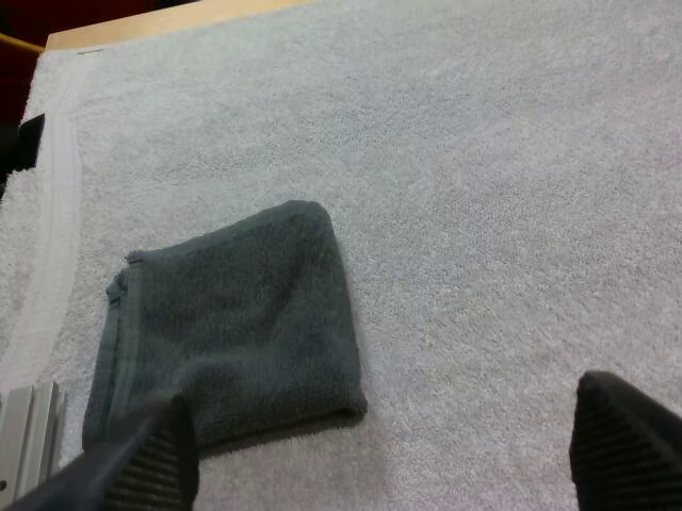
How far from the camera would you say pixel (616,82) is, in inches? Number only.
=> 19.8
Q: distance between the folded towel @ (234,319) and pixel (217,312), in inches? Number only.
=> 0.5
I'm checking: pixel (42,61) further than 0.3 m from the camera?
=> yep
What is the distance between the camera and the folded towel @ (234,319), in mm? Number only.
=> 381
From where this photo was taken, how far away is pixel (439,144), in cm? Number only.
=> 48.5
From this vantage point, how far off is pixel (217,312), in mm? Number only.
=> 388
